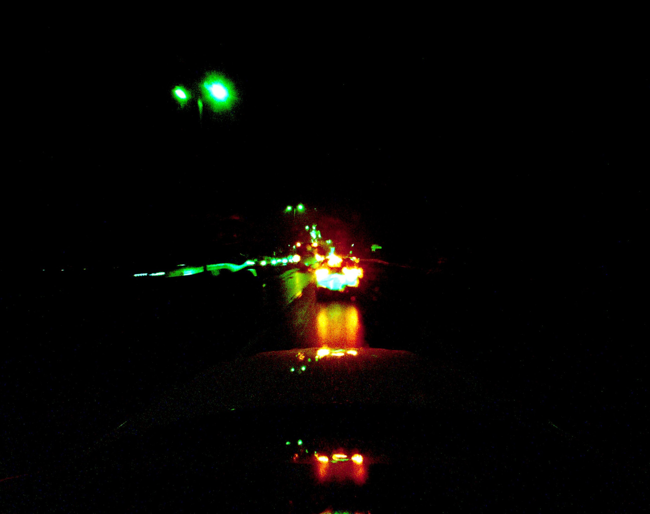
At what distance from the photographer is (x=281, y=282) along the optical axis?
48.0 feet

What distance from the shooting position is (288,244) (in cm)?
4264

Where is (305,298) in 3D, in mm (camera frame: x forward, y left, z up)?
(8972, 883, -1550)

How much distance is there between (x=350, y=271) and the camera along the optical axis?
9.21m

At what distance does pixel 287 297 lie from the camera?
29.6ft

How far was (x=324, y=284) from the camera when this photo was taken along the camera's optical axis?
29.9 feet

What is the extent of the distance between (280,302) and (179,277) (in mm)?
5039

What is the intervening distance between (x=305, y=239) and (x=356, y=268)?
3407 centimetres

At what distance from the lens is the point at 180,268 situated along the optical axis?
67.2 feet

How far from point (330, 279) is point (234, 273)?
9041mm

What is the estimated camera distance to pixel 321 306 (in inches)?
290

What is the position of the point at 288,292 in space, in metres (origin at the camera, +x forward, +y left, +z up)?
(10.64, 1.81, -1.58)

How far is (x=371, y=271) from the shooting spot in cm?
3983

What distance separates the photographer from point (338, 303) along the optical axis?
8.23 meters

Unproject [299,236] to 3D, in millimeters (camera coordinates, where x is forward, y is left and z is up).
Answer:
(42924, 5368, 3292)
